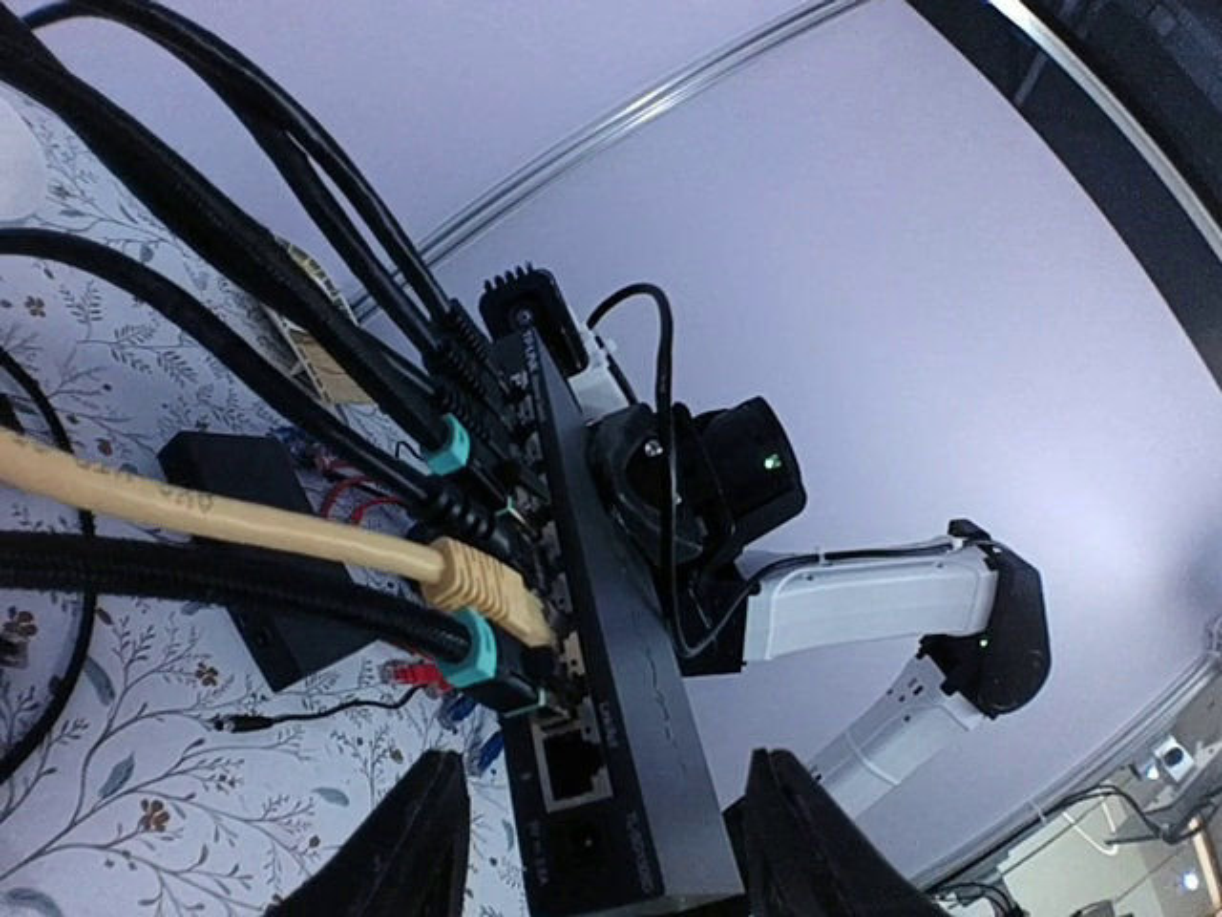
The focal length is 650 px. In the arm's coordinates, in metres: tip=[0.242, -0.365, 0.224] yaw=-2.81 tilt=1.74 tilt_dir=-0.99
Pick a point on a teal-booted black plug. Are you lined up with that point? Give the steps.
Teal-booted black plug: at (493, 673)
Going straight down, the gripper lands: below the picture
Offset right in the picture ≈ -0.024 m
Offset up in the picture ≈ 0.005 m
Picture right, in the arm's axes = (cos(yaw), sin(yaw)) = (cos(-2.81), sin(-2.81)) = (-0.946, -0.326)
Picture up, in the arm's axes = (-sin(yaw), cos(yaw)) = (0.326, -0.946)
Move = offset right × picture right + offset up × picture up = -0.024 × (-0.946, -0.326) + 0.005 × (0.326, -0.946) = (0.024, 0.003) m
Goal = tip + move = (0.242, -0.365) + (0.024, 0.003) = (0.266, -0.362) m
Length of the move = √(0.024² + 0.003²) = 0.024 m
Lined up (within 0.02 m)? 0.024 ≥ 0.02, so no
